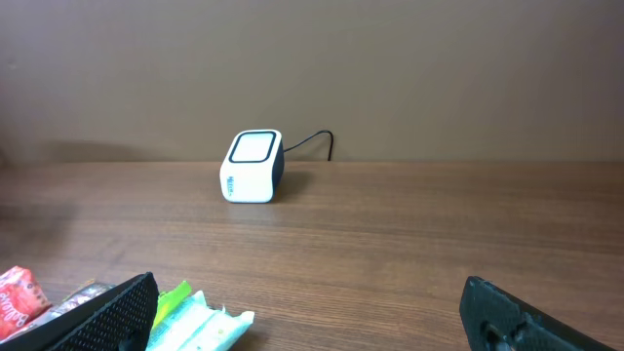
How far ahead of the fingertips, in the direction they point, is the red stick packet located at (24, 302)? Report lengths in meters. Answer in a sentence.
The forward distance from the fingertips along the approach axis to the red stick packet located at (24, 302) is 0.167 meters.
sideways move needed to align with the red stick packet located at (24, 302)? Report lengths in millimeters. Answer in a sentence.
With respect to the gripper tips, the lateral displacement of the red stick packet located at (24, 302) is 296 millimeters left.
